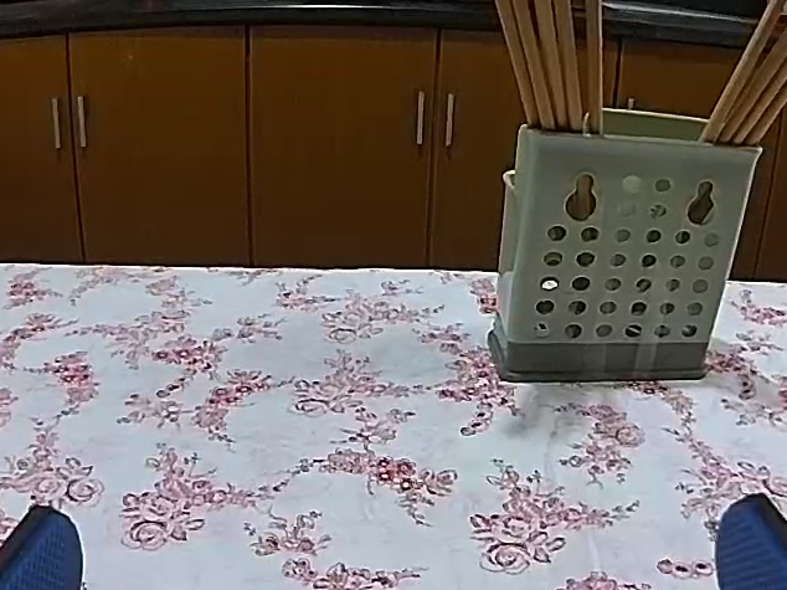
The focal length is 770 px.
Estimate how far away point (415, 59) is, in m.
1.479
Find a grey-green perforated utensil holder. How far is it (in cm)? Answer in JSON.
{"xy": [620, 235], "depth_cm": 39.6}
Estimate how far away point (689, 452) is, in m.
0.364
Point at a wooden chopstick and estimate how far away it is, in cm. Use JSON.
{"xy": [744, 66], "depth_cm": 34.4}
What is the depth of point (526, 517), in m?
0.320
